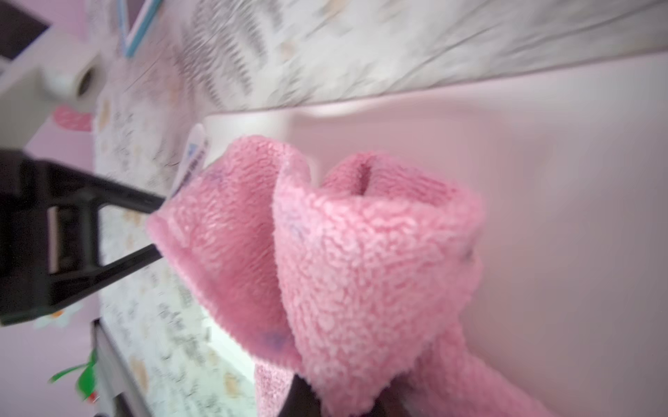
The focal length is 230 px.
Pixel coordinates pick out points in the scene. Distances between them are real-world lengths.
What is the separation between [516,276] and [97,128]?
58.6cm

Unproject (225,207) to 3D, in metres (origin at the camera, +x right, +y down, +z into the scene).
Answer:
(-0.039, 0.001, 0.088)

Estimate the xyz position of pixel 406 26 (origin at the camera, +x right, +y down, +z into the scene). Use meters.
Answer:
(0.028, -0.061, 0.085)

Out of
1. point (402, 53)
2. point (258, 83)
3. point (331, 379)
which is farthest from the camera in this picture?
point (258, 83)

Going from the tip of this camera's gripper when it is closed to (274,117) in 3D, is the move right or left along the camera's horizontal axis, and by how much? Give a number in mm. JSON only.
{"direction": "left", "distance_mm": 30}

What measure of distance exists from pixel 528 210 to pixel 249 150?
0.10 m

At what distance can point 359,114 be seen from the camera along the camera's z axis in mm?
97

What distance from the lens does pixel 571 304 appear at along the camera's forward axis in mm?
64

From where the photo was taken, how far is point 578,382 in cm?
6.4

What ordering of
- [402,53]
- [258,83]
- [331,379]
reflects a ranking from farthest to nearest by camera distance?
1. [258,83]
2. [402,53]
3. [331,379]

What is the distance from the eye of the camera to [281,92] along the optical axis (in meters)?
0.12

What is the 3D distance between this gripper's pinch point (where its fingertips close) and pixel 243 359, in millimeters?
99

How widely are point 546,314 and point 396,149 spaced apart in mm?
65

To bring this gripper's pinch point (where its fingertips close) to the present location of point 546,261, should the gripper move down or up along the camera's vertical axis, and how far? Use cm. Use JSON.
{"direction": "up", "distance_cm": 3.6}

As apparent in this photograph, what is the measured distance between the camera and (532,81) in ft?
0.22

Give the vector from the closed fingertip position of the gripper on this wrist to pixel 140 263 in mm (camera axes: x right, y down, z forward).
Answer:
(-125, -16, 58)

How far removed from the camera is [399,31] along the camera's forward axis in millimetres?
87

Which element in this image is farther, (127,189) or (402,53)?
(127,189)

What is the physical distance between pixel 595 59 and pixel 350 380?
0.10m

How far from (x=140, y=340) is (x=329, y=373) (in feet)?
1.12

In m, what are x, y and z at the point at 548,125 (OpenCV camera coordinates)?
(0.062, -0.021, 0.066)

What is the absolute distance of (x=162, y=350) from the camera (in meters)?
0.25

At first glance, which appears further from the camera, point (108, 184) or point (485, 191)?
point (108, 184)

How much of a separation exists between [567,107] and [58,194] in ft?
0.69

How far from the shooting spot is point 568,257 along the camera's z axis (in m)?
0.06

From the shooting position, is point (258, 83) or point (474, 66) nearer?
point (474, 66)

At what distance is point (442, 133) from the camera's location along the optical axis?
0.08 metres
